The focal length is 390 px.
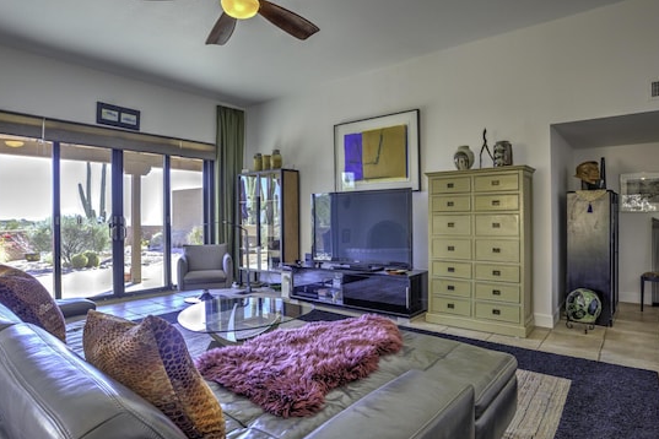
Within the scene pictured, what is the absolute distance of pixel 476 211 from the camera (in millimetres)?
3530

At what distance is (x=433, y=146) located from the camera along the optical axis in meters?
4.23

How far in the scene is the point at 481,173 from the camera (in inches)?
138

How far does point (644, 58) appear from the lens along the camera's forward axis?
3118 mm

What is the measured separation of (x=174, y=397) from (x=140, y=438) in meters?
0.29

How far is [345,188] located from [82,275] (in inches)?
131

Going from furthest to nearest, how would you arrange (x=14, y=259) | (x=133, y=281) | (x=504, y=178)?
(x=133, y=281)
(x=14, y=259)
(x=504, y=178)

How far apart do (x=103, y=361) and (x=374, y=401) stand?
69 cm

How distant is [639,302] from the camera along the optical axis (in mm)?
4368

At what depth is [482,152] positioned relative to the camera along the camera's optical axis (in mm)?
3884

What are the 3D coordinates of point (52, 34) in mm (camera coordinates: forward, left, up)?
(3784, 2662, 1776)

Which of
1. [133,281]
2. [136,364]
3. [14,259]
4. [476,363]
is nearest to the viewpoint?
[136,364]

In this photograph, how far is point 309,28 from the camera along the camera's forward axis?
290cm

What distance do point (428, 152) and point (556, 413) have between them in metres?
2.87

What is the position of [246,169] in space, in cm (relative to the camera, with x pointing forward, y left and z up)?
(577, 123, 74)

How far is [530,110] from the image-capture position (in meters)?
3.62

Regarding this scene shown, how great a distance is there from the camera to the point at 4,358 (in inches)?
33.9

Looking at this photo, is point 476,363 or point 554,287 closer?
point 476,363

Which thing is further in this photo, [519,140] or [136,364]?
[519,140]

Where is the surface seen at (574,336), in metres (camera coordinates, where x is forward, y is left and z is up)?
(3.28, -2.13, -1.01)

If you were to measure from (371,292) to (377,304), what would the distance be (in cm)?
14

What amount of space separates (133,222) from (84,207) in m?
0.59

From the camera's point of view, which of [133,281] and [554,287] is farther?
[133,281]
